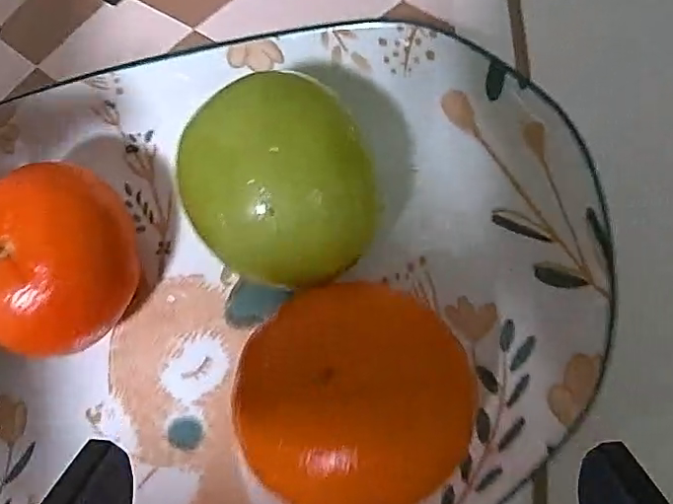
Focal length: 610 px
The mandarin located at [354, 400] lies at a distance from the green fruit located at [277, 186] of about 5.5 cm.
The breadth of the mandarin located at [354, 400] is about 5.8 cm.
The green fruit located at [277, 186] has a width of 5.0 cm.
